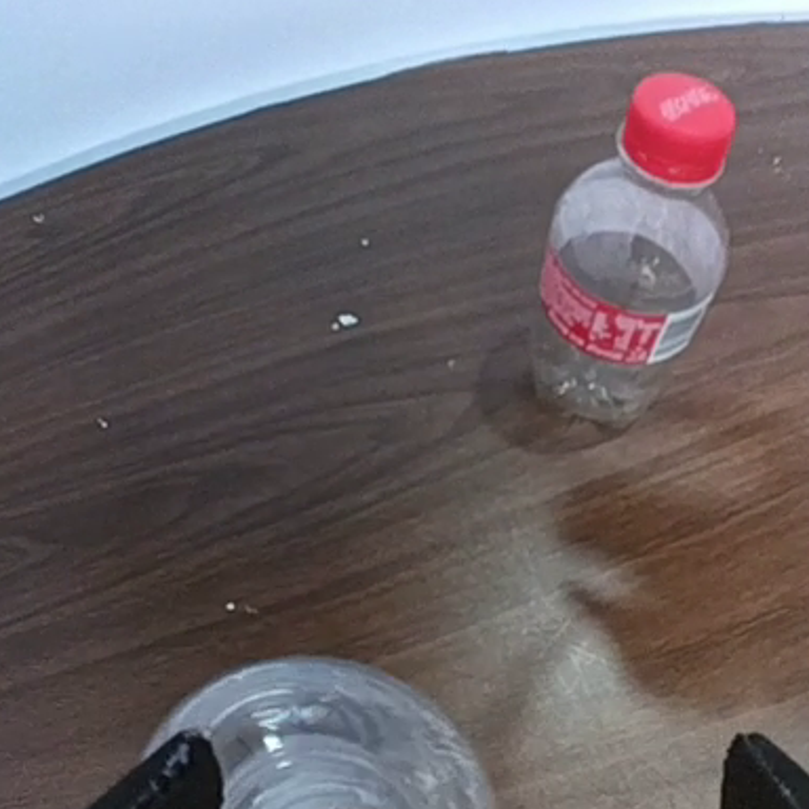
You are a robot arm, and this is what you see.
On which side of the small bottle at (639, 241), left or right as the camera sees it, should a brace go so it doesn't tip when the gripper pushes it sideways?
A. left
B. right
B. right
If someone wants to set a spoon beside the small bottle at (639, 241) on the side opposite the gripper, which side, right or left, in the camera's view should they use?
A. left
B. right
B. right
